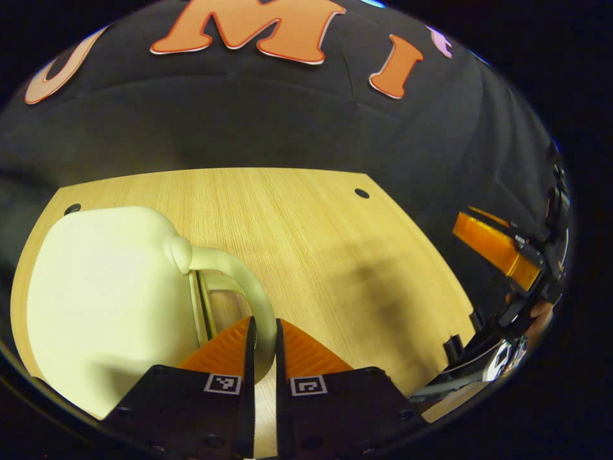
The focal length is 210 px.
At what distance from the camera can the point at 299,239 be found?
0.495m

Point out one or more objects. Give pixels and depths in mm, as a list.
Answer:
- suitcase handle (235, 271): 149 mm

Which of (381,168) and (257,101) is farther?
(381,168)

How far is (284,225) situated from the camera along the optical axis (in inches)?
20.21

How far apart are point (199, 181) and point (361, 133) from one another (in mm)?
562

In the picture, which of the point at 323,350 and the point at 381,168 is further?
the point at 381,168

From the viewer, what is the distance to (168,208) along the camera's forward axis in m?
0.447

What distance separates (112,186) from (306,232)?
64.1 cm

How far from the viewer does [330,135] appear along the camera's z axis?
0.590 m

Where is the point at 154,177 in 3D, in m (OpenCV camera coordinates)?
(-0.485, -0.203, 0.511)

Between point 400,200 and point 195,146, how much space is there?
0.960m

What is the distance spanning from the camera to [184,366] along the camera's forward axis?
65 mm

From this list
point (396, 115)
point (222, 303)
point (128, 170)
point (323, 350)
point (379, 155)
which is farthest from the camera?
point (379, 155)

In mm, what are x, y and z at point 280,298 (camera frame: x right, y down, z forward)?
(-46, 148, 371)

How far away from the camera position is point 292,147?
0.593 meters

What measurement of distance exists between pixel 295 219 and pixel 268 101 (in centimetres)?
36.4

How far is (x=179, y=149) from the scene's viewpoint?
439 mm

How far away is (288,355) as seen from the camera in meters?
0.092
